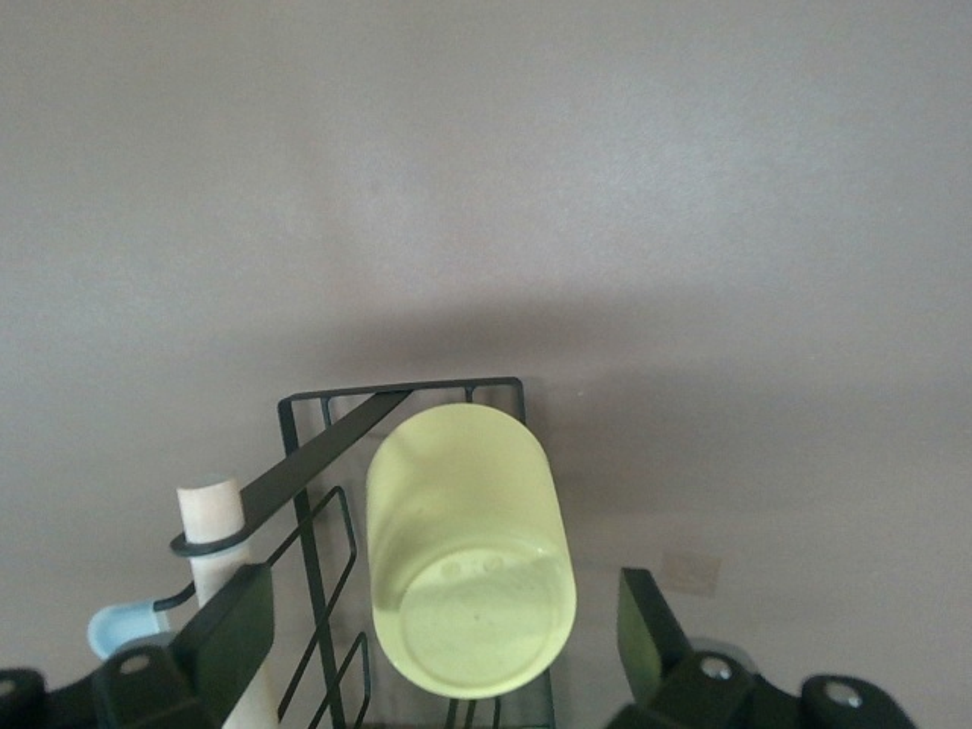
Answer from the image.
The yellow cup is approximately 58 mm in width.
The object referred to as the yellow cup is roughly 90 mm long.
